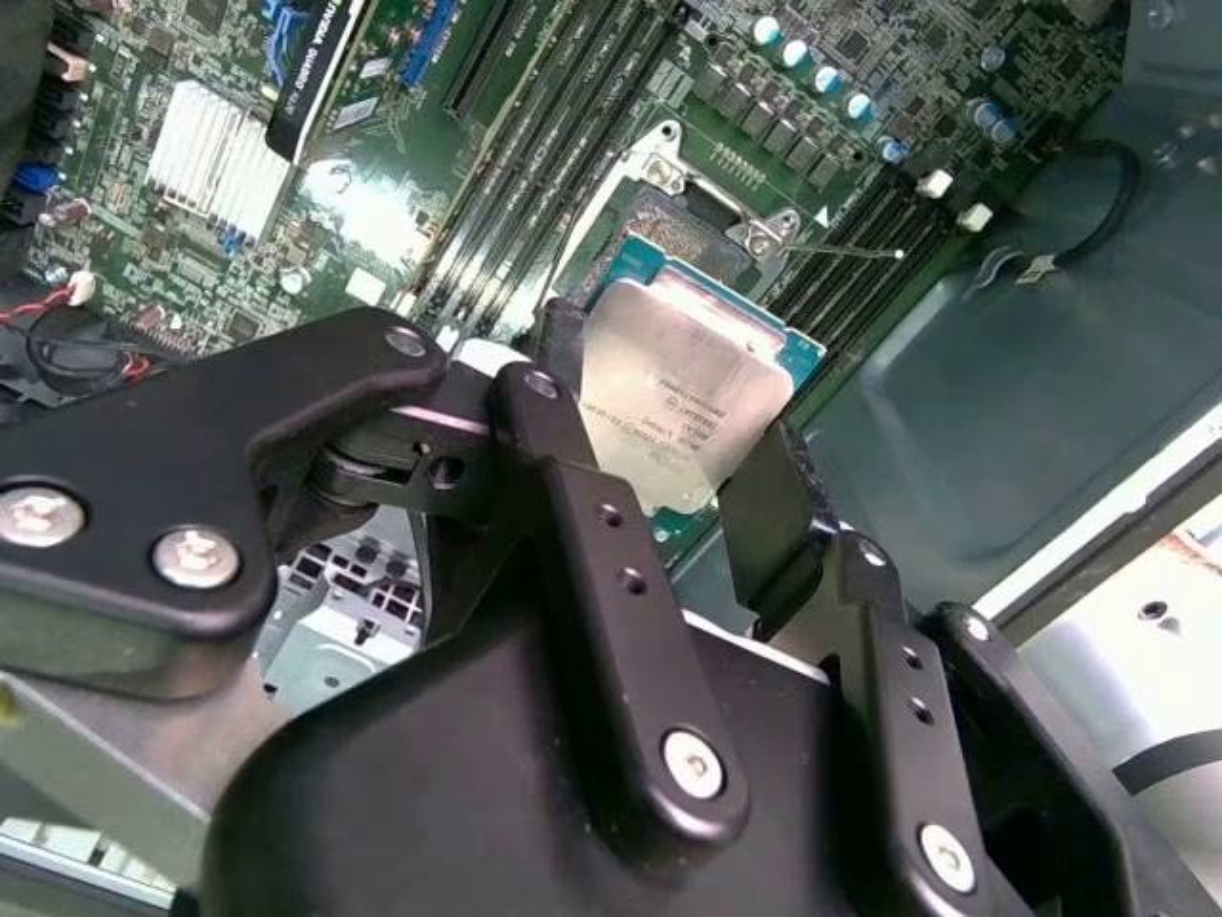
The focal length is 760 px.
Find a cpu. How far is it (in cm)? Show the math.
Pixel: (680, 392)
Edge pixels: (581, 336), (754, 444)
Size in pixels = √((754 - 581)² + (444 - 336)²) = 204 px
Real size ≈ 4.2 cm
Depth = focal length · real size / size in pixels = 760 · 4.2 / 204 = 15.6 cm
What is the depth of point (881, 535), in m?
0.247
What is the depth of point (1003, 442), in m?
0.220
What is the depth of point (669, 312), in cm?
14.3
